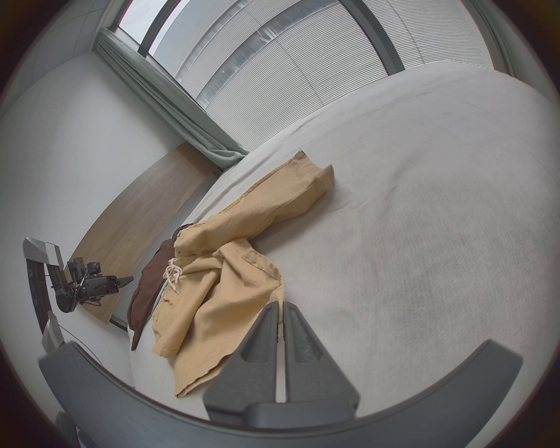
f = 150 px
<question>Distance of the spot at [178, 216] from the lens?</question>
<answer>about 975 millimetres</answer>
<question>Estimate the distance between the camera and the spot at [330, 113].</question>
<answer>about 511 millimetres</answer>
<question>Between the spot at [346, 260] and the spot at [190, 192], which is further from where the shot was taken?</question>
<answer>the spot at [190, 192]</answer>
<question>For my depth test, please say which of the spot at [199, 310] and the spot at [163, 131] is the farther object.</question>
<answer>the spot at [163, 131]</answer>
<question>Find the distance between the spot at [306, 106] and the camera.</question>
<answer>about 882 millimetres</answer>
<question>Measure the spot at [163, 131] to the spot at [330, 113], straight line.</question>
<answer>about 1369 millimetres</answer>
